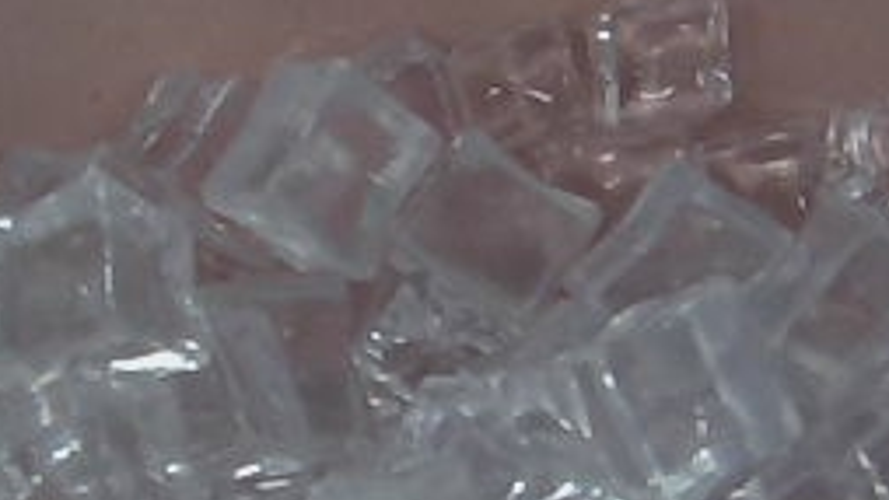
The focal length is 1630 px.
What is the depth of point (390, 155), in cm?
23.1
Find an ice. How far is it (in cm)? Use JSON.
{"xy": [323, 166], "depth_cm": 23.0}
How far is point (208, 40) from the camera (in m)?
0.244
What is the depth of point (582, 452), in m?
0.180
